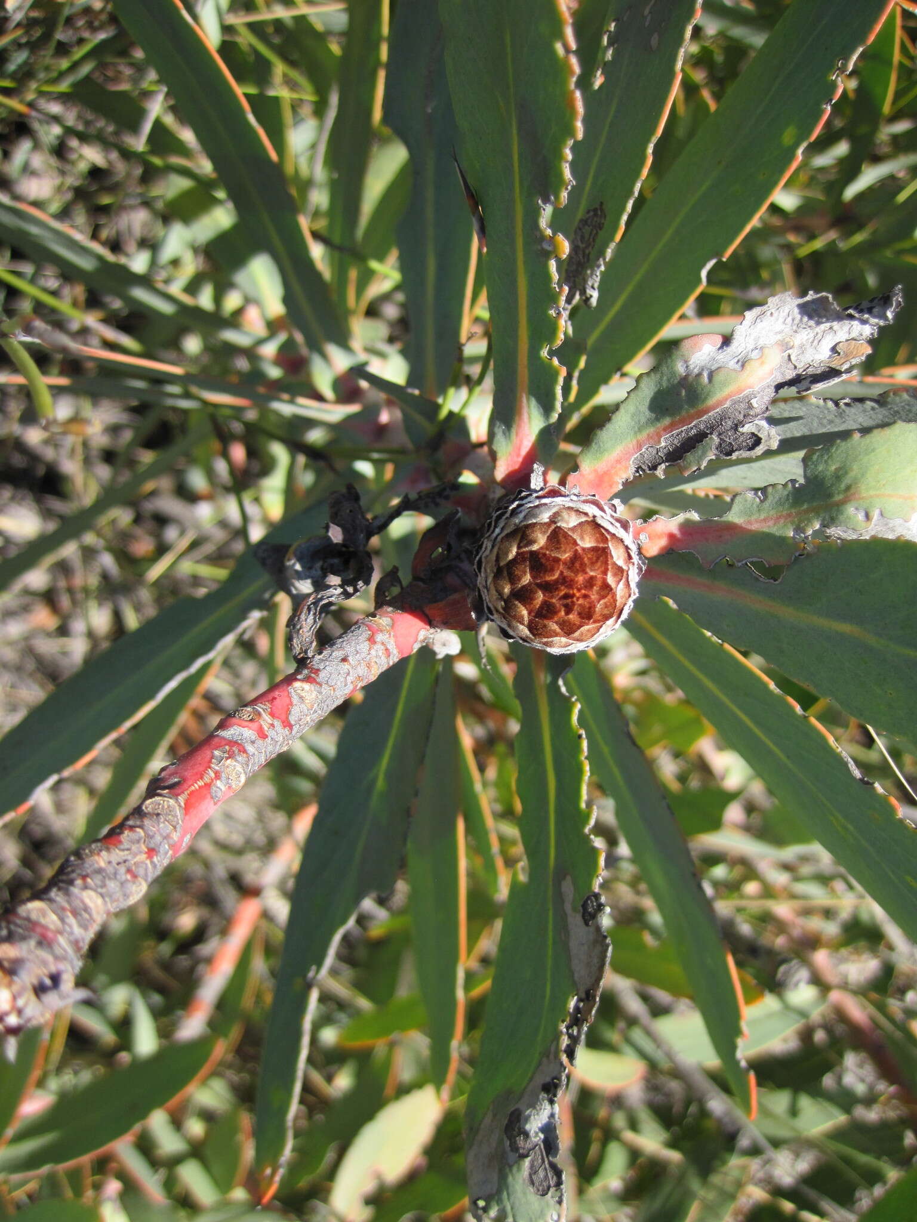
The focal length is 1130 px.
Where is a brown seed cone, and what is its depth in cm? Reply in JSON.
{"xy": [557, 570], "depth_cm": 15.2}
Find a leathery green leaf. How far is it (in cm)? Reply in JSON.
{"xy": [340, 876], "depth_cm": 22.2}
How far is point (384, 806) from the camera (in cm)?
22.5
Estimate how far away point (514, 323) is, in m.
0.174
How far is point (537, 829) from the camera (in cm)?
18.6
